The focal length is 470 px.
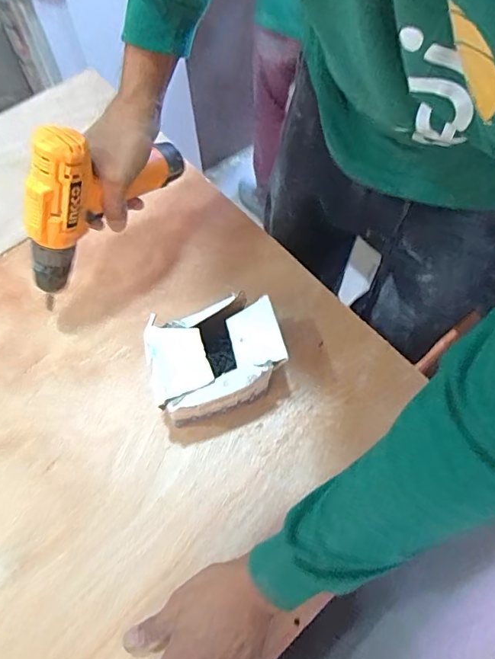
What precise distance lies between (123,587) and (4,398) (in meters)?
0.267

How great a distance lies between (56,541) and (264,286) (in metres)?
0.396

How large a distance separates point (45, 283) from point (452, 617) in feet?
1.929

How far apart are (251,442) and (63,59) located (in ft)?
4.606

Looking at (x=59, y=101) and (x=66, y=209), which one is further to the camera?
(x=59, y=101)

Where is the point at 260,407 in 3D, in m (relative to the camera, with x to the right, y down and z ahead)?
(0.016, 0.097, 0.585)

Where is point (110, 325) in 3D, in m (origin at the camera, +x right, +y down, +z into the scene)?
(-0.182, -0.005, 0.626)

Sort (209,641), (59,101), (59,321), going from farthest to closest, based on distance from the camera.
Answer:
(59,101)
(59,321)
(209,641)

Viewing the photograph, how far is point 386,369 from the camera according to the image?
603mm

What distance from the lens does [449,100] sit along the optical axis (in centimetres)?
26.8

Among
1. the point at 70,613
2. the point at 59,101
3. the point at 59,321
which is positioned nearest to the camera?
the point at 70,613

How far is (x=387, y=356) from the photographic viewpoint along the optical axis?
24.03 inches

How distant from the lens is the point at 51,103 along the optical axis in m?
0.764

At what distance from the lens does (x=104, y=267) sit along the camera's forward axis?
660mm

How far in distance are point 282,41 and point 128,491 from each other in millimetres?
1445

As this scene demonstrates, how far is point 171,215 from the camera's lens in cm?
69.1

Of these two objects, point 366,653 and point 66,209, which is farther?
point 366,653

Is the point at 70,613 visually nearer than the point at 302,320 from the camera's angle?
Yes

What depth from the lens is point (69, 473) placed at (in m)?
0.546

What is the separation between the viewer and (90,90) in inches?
31.02

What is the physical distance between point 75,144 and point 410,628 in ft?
2.108

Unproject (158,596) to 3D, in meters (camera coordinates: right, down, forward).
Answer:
(-0.094, 0.280, 0.492)

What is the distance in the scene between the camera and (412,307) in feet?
2.131
